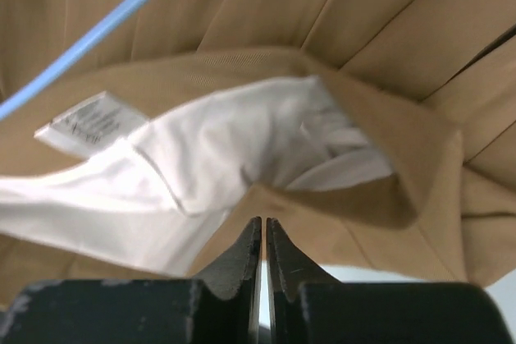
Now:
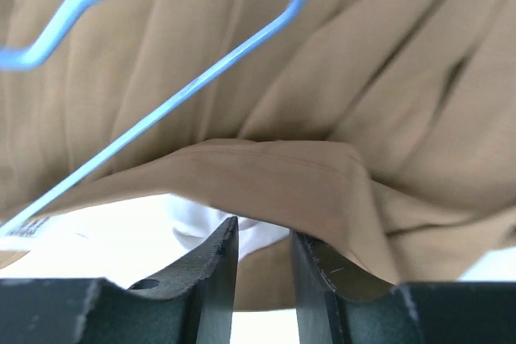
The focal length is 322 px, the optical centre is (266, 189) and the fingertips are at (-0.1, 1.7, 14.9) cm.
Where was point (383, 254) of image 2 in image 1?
[455, 238]
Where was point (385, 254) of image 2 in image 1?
[457, 239]
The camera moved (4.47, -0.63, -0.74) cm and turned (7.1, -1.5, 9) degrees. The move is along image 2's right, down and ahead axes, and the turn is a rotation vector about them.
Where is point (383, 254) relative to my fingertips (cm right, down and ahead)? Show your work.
In image 1: (455, 238)
Lens distortion: small
Corrected for the turn = (455, 238) rotated by (-7.1, 1.5, -9) degrees = (479, 248)
Disparity in x = 479 - 383 = 96 px
Pixels from centre = 479 - 266 = 213 px
Depth = (focal length * move right - pixels from centre * move ahead) / disparity = (322 * 4.47 - 213 * (-0.74)) / 96 = (1439.34 - (-157.62)) / 96 = 1596.96 / 96 = 16.6 cm
Right of the camera = (x - centre x) * depth / focal length = (383 - 266) * 16.6 / 322 = 6.0 cm
Down from the camera = (y - centre y) * depth / focal length = (254 - 189) * 16.6 / 322 = 3.4 cm
Offset = (right, down, depth) - fingertips = (6.0, 3.4, 16.6) - (-0.1, 1.7, 14.9) = (6.1, 1.7, 1.7) cm
Between the fingers? no
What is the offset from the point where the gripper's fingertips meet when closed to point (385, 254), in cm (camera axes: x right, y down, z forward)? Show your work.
In image 1: (457, 239)
Lens distortion: small
Corrected for the turn = (457, 239) rotated by (-7.1, 1.5, -9) degrees = (482, 249)
Disparity in x = 482 - 385 = 97 px
Pixels from centre = 482 - 266 = 216 px
Depth = (focal length * move right - pixels from centre * move ahead) / disparity = (322 * 4.47 - 216 * (-0.74)) / 97 = (1439.34 - (-159.84)) / 97 = 1599.18 / 97 = 16.5 cm
Right of the camera = (x - centre x) * depth / focal length = (385 - 266) * 16.5 / 322 = 6.1 cm
Down from the camera = (y - centre y) * depth / focal length = (254 - 189) * 16.5 / 322 = 3.3 cm
Offset = (right, down, depth) - fingertips = (6.1, 3.3, 16.5) - (-0.1, 1.7, 14.9) = (6.2, 1.6, 1.6) cm
Between the fingers? no
